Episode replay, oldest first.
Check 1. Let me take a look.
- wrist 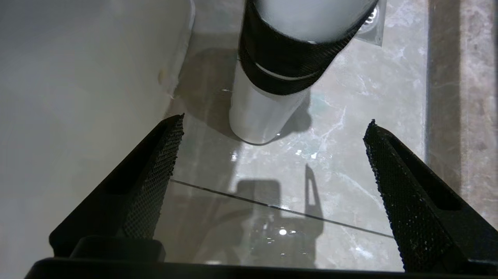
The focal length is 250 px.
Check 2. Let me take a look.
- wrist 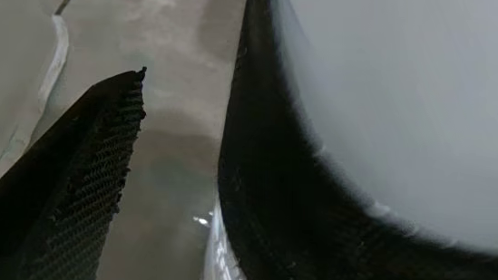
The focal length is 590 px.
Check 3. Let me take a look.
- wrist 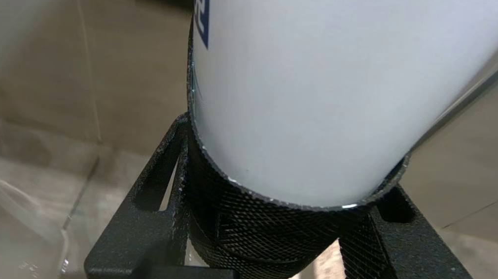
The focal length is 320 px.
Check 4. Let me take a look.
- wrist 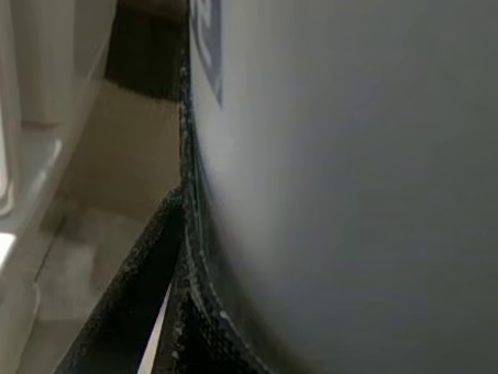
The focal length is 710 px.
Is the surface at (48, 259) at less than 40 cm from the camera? No.
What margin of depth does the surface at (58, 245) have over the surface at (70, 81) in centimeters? 52.4 cm.
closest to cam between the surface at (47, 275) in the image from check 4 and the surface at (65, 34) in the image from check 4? The surface at (65, 34) in the image from check 4.
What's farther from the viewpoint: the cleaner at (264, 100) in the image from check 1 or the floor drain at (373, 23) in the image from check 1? The floor drain.
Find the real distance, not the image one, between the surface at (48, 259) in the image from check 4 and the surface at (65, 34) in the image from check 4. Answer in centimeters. 58.7 cm.
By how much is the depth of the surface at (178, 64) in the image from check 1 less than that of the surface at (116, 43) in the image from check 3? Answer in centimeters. 8.6 cm.
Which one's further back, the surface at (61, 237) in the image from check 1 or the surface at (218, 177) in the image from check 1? The surface at (218, 177) in the image from check 1.
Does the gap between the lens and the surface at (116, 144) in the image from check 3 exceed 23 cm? Yes.
